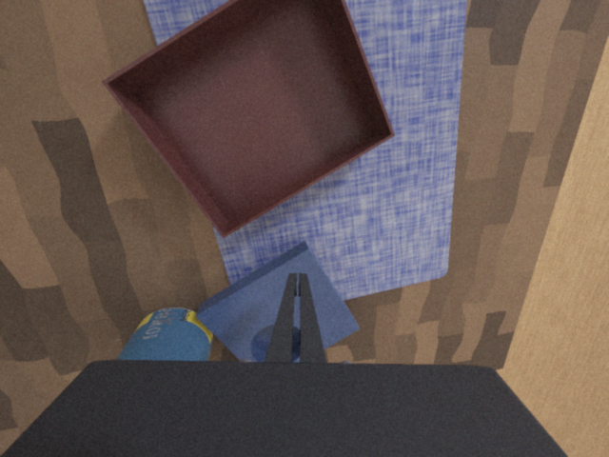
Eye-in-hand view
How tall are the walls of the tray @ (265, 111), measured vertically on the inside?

2.8 cm

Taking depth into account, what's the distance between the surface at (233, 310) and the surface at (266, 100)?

17.0 cm

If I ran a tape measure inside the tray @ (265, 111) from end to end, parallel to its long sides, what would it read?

13.7 cm

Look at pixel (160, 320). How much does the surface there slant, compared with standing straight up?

0°

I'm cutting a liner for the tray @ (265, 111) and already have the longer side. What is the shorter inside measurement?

10.6 cm

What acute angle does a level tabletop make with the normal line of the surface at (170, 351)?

0°

